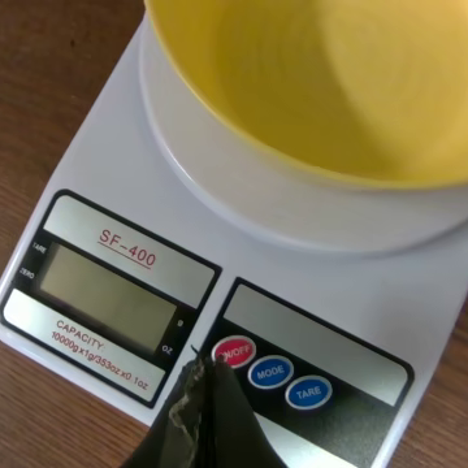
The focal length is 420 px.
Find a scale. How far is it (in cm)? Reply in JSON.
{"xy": [194, 251], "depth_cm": 15.1}
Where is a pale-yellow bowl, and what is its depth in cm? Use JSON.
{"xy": [399, 92], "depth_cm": 13.8}
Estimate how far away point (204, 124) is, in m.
0.143
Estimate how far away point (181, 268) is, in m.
0.151
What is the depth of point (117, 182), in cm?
15.5
